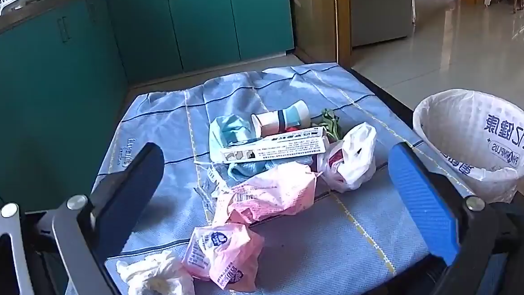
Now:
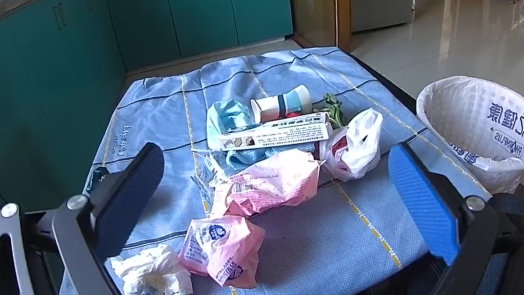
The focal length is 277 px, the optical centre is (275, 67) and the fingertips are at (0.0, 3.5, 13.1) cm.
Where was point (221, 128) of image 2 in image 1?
[223, 142]
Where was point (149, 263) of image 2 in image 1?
[154, 267]
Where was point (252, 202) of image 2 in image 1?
[252, 211]
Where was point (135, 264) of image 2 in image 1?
[140, 269]
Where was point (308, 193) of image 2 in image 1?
[305, 203]
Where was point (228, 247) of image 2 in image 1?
[229, 252]
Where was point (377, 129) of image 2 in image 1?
[370, 142]
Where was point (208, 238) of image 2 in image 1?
[210, 245]
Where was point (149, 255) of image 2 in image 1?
[154, 260]
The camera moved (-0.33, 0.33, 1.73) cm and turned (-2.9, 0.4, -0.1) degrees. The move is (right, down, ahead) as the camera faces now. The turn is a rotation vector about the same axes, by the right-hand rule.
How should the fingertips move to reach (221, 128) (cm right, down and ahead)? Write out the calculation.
In image 1: (223, 142)
Lens distortion: small
Without the rotation = (223, 142) rotated by (2.9, -0.4, 0.1) degrees = (222, 127)
Shift in x = 222 - 221 = 1 px, too small to triangulate
Depth ≈ 36.6 cm
Right of the camera ≈ -7.3 cm
Down from the camera ≈ 8.3 cm
Offset = (right, down, depth) - fingertips = (-7.3, 8.3, 36.6) - (0.0, 3.5, 13.1) = (-7.3, 4.8, 23.5) cm
Between the fingers? no
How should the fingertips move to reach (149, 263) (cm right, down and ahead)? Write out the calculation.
In image 1: (154, 267)
Lens distortion: too large to triangulate
Depth ≈ 18.5 cm
Right of the camera ≈ -11.3 cm
Down from the camera ≈ 17.7 cm
Offset = (right, down, depth) - fingertips = (-11.3, 17.7, 18.5) - (0.0, 3.5, 13.1) = (-11.3, 14.2, 5.4) cm
Between the fingers? no
